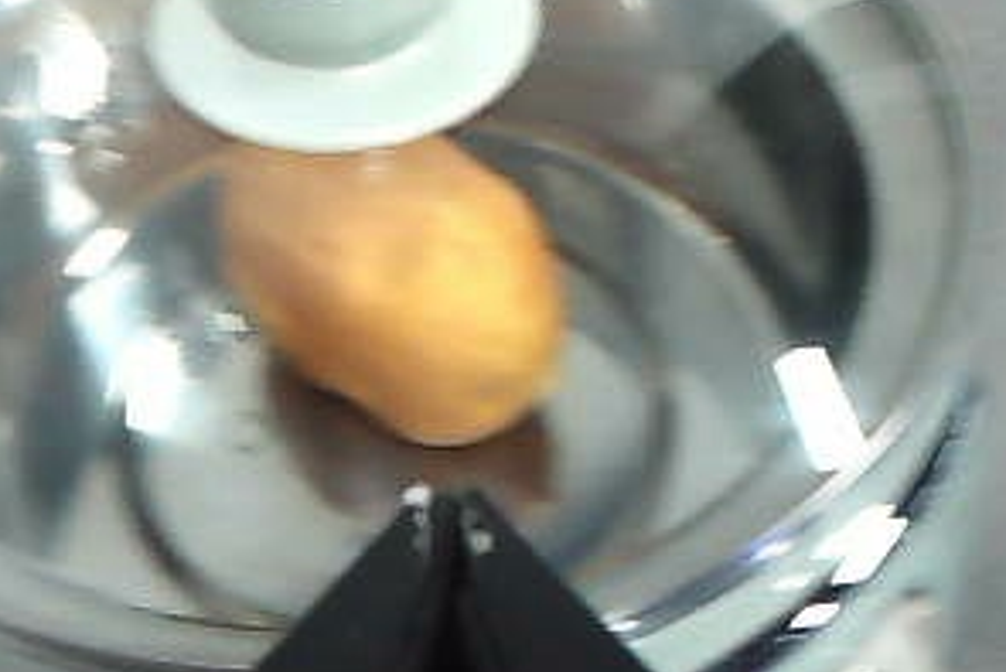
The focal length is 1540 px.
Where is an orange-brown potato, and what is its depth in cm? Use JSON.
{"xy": [393, 288], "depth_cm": 33.1}
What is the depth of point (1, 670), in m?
0.242
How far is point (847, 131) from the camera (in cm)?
32.9
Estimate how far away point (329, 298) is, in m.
0.335
